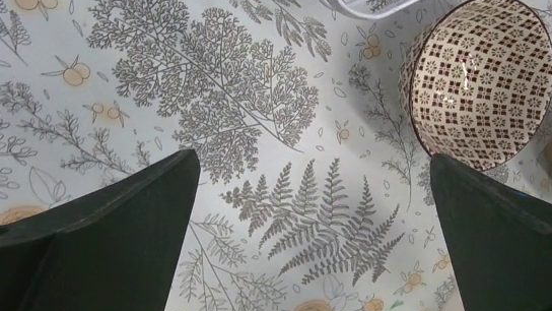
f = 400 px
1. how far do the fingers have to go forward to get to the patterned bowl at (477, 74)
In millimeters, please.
Something like 141 mm.
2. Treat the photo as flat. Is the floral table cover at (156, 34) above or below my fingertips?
The floral table cover at (156, 34) appears above the fingertips in the photo.
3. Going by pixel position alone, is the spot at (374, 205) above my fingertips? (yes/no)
No.
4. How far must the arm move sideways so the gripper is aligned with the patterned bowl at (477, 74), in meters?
0.126 m right to line up with the patterned bowl at (477, 74).
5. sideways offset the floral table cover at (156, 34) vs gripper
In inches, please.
Close to 3.9 in left.
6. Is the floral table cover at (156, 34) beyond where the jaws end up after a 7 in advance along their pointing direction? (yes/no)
No
